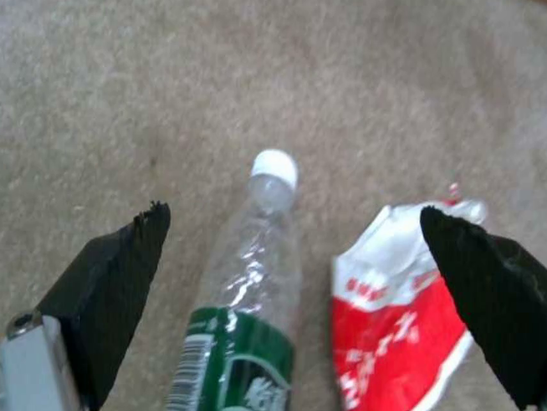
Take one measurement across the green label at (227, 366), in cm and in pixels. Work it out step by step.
Actual size ≈ 5.4 cm
Edges: (180, 361), (290, 373)
Apparent size = √((290 - 180)² + (373 - 361)²) = 111 px
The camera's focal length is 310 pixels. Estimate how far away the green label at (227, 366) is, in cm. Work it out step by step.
Distance = focal length × actual size / apparent size = 310 × 5.4 / 111 = 15.1 cm
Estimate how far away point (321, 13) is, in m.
0.32
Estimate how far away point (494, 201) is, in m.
0.31
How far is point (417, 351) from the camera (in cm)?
21.2
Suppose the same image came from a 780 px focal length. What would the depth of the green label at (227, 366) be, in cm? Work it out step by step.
Distance = focal length × actual size / apparent size = 780 × 5.4 / 111 = 37.9 cm
